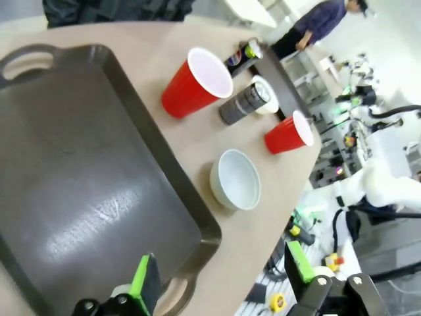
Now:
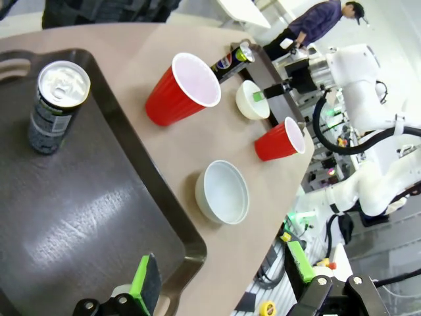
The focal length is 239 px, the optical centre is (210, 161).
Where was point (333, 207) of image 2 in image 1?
[339, 199]
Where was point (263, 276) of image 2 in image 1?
[273, 268]
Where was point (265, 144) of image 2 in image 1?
[274, 137]
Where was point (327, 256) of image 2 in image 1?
[335, 251]
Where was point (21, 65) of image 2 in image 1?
[44, 58]
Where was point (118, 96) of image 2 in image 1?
[137, 88]
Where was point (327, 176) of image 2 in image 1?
[335, 175]
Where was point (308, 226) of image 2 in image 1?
[316, 221]
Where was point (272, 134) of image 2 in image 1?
[281, 127]
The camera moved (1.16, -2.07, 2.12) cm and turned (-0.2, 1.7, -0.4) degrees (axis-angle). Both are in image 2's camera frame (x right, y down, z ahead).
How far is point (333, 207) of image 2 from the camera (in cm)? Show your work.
Same point in image 1: (339, 199)
Lens distortion: too large to triangulate
Depth ≈ 83.8 cm
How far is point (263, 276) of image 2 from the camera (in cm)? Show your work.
Same point in image 1: (273, 268)
Lens distortion: too large to triangulate
Depth ≈ 66.9 cm
